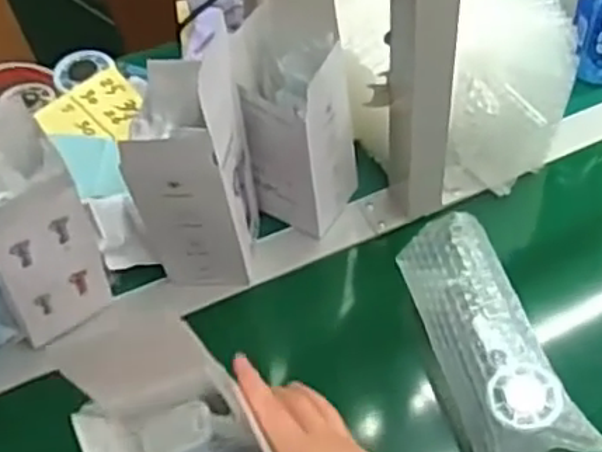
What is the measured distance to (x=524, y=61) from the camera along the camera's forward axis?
2.245 ft

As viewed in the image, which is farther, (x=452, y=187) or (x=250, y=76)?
(x=452, y=187)

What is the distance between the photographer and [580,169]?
0.962 meters

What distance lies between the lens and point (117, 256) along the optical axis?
0.718m

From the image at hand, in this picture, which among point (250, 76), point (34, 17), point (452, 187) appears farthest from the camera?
point (34, 17)

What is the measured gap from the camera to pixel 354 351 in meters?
1.082

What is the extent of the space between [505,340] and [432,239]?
0.104 m

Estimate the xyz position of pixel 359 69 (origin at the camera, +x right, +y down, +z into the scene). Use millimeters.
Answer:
(53, -137, 685)

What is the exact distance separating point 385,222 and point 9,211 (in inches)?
12.64

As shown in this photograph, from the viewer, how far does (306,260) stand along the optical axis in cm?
73.2

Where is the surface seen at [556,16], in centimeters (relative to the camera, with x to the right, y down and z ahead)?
(23.8, -19.7, 70.2)

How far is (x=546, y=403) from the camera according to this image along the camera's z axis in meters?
0.564

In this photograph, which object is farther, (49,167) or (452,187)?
(452,187)

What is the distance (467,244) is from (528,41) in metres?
0.209

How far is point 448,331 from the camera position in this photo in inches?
23.98

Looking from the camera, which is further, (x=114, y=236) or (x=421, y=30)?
(x=114, y=236)

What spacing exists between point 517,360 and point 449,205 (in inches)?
8.65

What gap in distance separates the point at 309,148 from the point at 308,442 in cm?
25.2

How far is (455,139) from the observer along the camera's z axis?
0.721 metres

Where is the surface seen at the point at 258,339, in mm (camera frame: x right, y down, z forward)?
(-39, 112, 798)

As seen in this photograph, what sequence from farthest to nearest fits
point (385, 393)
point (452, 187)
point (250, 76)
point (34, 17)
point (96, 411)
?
point (34, 17)
point (385, 393)
point (452, 187)
point (250, 76)
point (96, 411)

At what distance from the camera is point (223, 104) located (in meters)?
0.591

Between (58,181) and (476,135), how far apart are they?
0.349 metres
